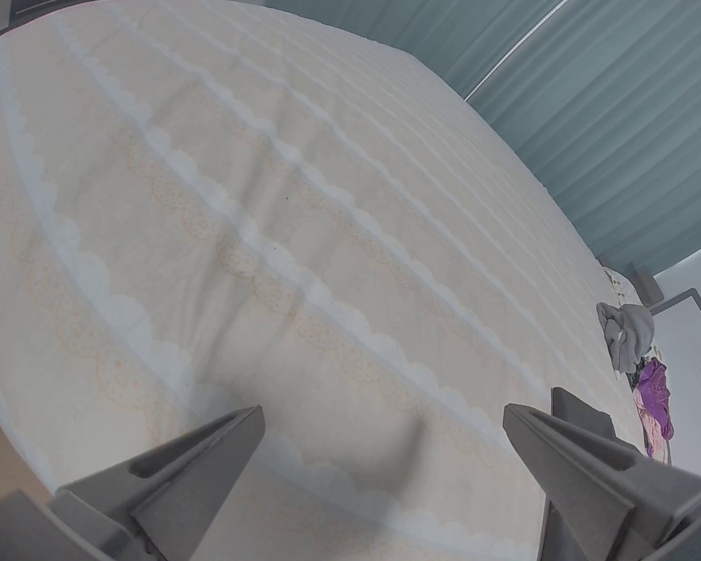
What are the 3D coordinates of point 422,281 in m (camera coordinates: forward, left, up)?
(0.191, -0.054, 0.000)

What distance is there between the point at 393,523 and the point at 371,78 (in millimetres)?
554

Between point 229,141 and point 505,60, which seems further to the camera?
point 505,60

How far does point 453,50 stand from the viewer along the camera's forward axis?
1.052 metres

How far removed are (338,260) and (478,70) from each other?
5.190ft

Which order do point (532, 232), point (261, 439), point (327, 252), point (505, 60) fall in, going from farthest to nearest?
1. point (505, 60)
2. point (532, 232)
3. point (327, 252)
4. point (261, 439)

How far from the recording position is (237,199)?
145 mm

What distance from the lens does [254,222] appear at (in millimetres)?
144

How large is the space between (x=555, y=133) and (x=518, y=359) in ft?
5.027

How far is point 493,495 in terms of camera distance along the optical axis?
12.6 centimetres

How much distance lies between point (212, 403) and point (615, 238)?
203.7 cm

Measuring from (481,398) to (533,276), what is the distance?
0.244m

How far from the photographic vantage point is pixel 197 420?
87mm

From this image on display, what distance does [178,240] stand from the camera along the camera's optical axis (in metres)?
0.117

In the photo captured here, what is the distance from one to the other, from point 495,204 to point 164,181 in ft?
1.392

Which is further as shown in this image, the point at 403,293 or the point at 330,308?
the point at 403,293

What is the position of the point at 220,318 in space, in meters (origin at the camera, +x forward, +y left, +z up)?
(0.111, 0.058, -0.017)

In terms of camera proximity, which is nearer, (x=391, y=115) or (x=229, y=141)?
(x=229, y=141)

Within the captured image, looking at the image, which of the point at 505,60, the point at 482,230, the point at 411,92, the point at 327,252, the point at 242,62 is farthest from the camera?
the point at 505,60

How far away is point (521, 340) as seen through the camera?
22.5cm

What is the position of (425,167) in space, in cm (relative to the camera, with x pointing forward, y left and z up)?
(29.5, -8.9, 13.9)

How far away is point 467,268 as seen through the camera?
9.14 inches

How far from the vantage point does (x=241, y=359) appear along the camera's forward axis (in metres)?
0.108
